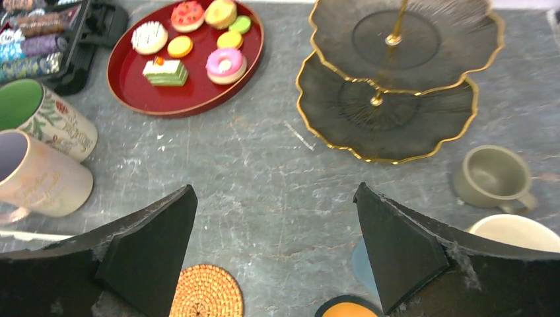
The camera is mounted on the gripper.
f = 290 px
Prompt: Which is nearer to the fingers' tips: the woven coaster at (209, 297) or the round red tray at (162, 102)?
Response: the woven coaster

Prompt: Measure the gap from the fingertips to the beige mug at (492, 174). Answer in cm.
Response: 33.9 cm

